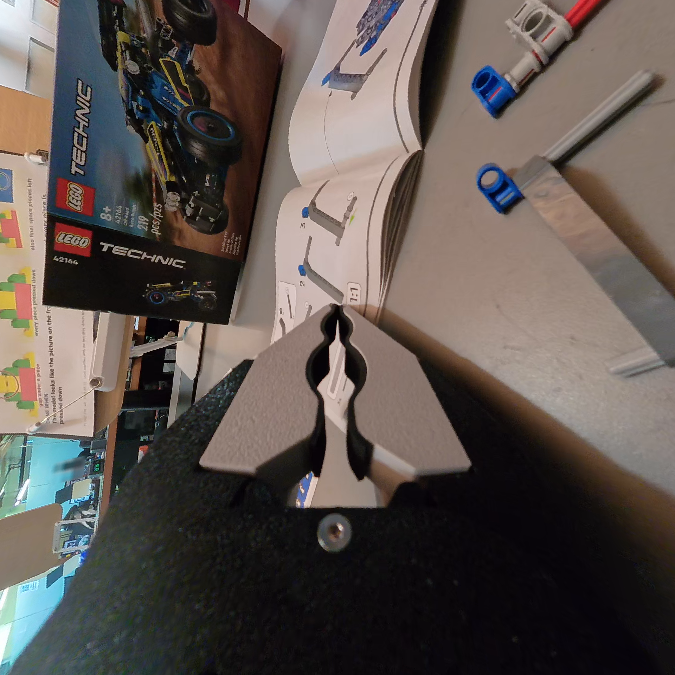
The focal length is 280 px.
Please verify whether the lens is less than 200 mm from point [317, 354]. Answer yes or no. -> Yes.
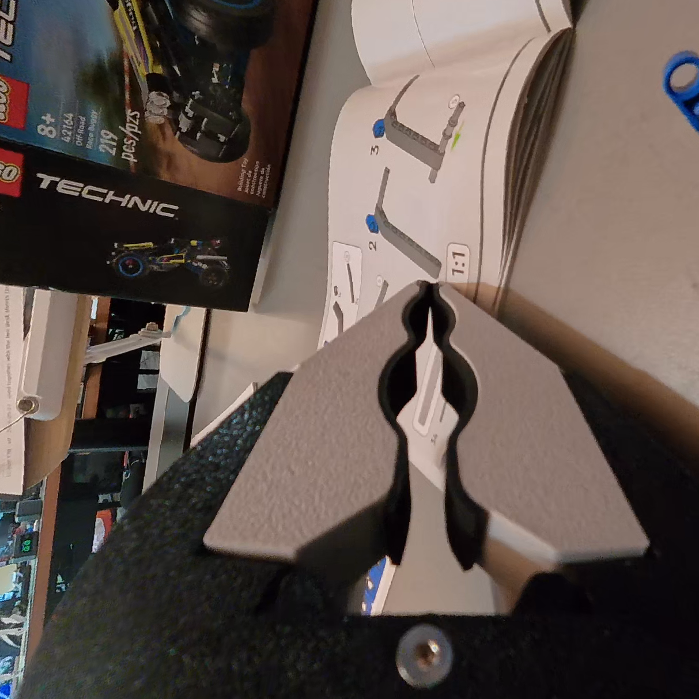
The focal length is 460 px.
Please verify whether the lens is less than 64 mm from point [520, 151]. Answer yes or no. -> No.
